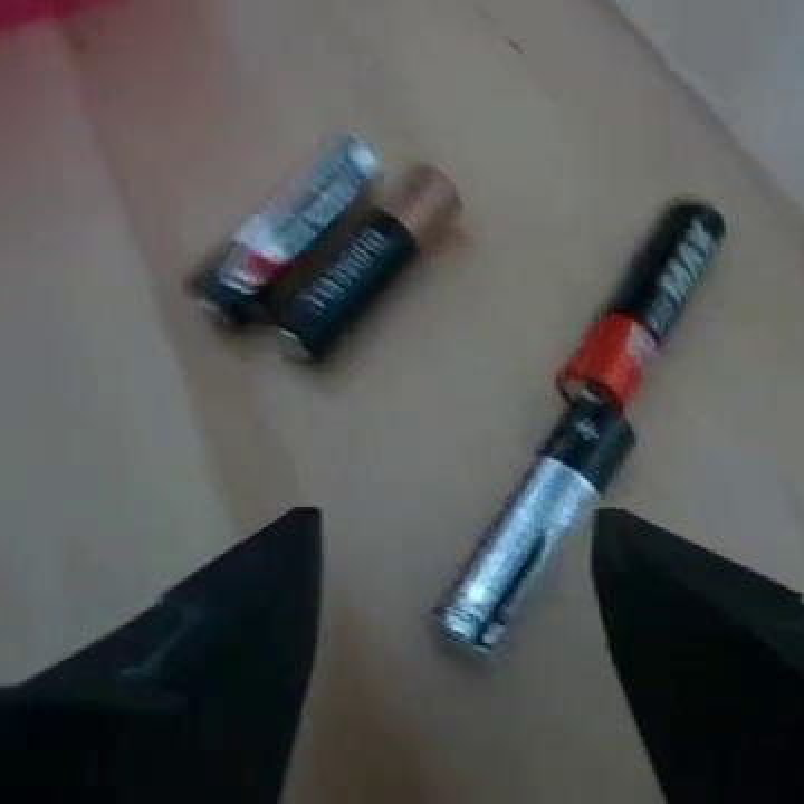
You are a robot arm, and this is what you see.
Tap the red-capped battery at pixel (599, 376) on its side nearest the black AA battery at pixel (416, 213). Does it scoot left or right as the camera sees it?
(a) left
(b) right
b

Suppose the slim silver-and-black cylindrical battery at pixel (590, 443) is pushed on its right side, camera view. Does it slide toward the black AA battery at pixel (416, 213)?
(a) yes
(b) no
a

Suppose two copies of the red-capped battery at pixel (599, 376) slid sideways at the same speed in opposite directions. Which way, right or left, is the one that exits the photo last going?
(a) right
(b) left
b

